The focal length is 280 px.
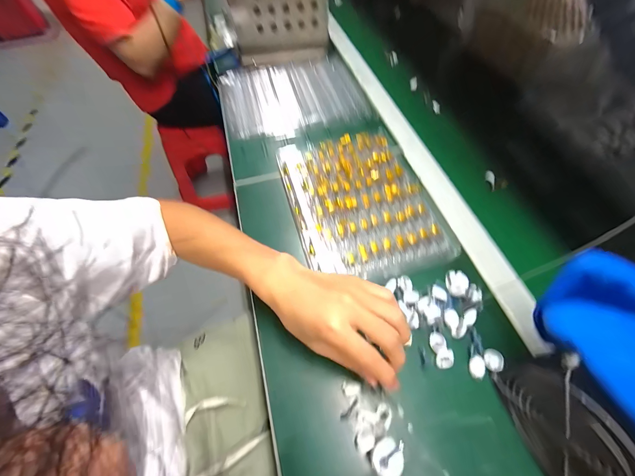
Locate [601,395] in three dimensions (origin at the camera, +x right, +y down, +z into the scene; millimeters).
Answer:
(192, 107, 187)

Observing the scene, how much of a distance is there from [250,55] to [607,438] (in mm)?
831

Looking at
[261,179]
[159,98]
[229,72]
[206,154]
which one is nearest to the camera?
[261,179]

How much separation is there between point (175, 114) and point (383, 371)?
1.126 meters

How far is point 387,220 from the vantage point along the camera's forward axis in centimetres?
39.1

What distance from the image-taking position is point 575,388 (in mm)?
203

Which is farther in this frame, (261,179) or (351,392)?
(261,179)

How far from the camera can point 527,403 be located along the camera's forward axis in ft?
0.827

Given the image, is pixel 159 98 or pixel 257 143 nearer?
pixel 257 143

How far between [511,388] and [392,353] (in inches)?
5.31

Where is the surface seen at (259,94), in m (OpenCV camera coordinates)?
(-0.149, -0.372, 0.718)

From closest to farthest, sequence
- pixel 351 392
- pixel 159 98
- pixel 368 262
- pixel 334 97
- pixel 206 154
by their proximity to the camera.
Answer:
pixel 351 392 → pixel 368 262 → pixel 334 97 → pixel 159 98 → pixel 206 154

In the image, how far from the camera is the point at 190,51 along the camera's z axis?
2.619 ft

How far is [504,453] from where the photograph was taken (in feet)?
0.848

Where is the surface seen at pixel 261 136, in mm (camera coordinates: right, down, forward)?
(-97, -176, 481)

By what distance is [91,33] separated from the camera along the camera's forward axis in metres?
0.763

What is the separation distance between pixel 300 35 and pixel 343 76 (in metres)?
0.130

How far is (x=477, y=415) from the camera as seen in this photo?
27.6 cm

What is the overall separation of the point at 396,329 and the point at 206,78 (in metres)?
0.961

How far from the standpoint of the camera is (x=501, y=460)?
255mm

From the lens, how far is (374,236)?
0.376m

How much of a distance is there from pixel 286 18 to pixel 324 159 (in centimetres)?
38.3

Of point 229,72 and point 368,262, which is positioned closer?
point 368,262
